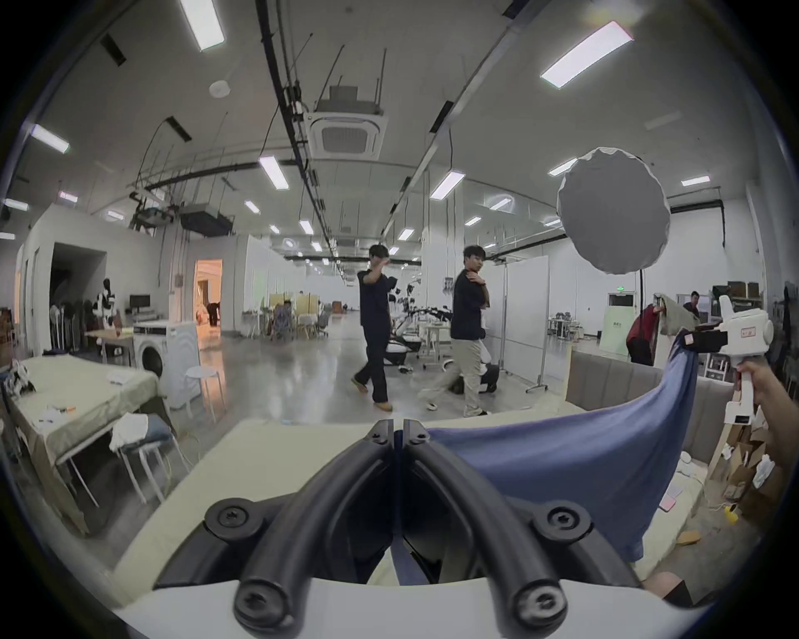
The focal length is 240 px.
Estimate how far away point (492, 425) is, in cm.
112.3
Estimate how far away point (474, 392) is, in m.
2.16
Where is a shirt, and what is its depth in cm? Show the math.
Position in the image: (470, 298)
Endpoints: (467, 339), (472, 281)
Size in the image = √((472 - 467)² + (339 - 281)²) = 58 px
True size ≈ 55.2 cm
Distance = focal length × true size / size in the image = 240 × 55.2 / 58 = 228.4 cm
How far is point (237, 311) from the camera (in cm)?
617.2
